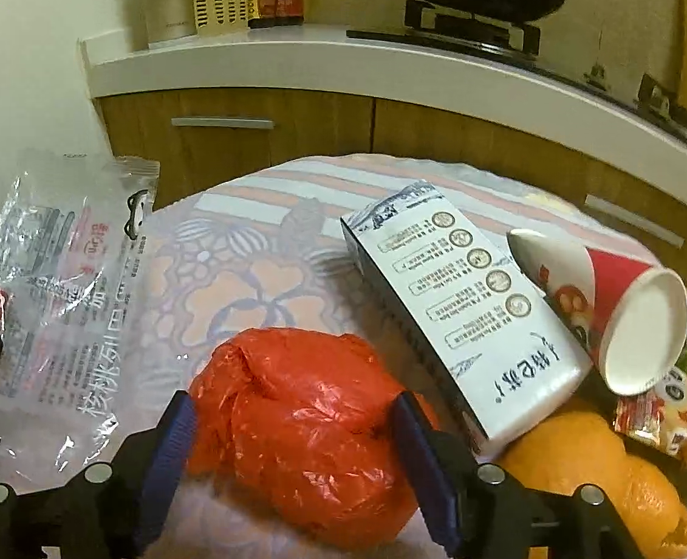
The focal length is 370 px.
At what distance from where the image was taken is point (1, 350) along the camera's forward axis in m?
0.104

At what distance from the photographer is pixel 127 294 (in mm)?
138

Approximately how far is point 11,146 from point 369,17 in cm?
76.8

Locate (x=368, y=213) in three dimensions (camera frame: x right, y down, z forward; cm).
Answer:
(1.3, -3.4, 19.0)

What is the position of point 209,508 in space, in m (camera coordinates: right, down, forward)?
(-0.049, 0.087, 0.117)

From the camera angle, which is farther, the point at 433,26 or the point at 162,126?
the point at 433,26

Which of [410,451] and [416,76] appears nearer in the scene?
[410,451]

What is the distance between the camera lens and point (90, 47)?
352 mm

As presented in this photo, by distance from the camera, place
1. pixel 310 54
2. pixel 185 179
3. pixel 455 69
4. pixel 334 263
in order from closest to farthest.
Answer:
pixel 334 263, pixel 455 69, pixel 310 54, pixel 185 179

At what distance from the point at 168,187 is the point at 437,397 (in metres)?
0.476

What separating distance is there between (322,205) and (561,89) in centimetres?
24.3

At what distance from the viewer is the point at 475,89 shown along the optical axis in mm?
288

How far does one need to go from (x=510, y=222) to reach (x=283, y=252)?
0.174 meters

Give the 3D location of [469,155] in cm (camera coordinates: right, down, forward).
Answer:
(12.6, -12.3, 34.3)

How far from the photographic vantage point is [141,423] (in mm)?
139

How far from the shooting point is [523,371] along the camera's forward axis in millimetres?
123

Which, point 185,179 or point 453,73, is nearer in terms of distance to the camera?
point 453,73

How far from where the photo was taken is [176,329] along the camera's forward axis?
0.586ft

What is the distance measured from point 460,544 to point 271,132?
40.7cm

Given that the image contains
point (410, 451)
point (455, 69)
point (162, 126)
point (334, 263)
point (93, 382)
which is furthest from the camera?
point (162, 126)

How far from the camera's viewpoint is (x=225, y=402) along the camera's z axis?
0.104m

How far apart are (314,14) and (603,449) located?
3.156 ft

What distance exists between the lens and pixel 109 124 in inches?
17.26
